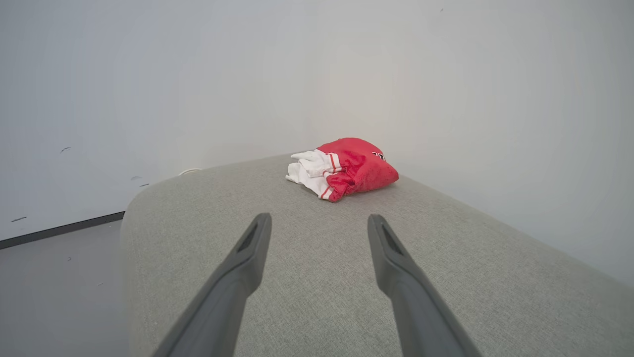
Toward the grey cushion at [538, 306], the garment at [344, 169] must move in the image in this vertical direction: down.
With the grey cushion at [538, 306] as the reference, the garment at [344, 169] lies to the left in the picture.
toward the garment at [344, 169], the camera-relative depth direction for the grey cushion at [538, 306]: farther
